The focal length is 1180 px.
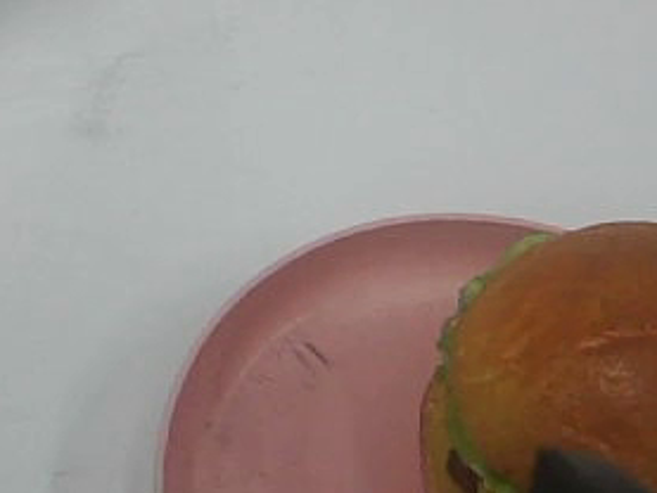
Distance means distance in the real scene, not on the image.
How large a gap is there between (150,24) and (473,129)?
154mm

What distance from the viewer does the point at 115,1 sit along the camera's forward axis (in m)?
0.550

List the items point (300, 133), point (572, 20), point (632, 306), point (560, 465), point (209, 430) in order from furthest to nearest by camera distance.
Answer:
1. point (572, 20)
2. point (300, 133)
3. point (209, 430)
4. point (632, 306)
5. point (560, 465)

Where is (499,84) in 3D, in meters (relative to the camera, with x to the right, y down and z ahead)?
(0.073, -0.071, 0.530)

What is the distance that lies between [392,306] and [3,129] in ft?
0.607

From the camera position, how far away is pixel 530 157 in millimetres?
501

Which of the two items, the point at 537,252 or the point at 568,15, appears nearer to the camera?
the point at 537,252

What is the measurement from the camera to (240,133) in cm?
49.8

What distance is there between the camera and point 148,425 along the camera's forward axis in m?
0.403

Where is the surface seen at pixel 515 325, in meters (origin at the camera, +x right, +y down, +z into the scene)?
(0.050, 0.021, 0.330)

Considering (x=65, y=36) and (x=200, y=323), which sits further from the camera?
(x=65, y=36)

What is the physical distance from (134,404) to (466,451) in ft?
0.414

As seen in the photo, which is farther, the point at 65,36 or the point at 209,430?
the point at 65,36

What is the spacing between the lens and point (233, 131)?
0.499 meters

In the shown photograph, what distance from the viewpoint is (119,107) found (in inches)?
19.81

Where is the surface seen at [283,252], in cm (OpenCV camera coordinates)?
(-1.7, 0.2, 45.8)

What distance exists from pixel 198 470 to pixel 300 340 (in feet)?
0.200

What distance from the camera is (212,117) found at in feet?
1.650

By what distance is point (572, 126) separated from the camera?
0.515 m

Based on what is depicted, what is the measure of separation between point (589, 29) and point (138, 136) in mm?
214

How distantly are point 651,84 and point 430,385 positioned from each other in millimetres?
214

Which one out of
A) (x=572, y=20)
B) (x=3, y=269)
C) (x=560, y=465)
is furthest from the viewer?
(x=572, y=20)

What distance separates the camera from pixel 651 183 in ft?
1.626
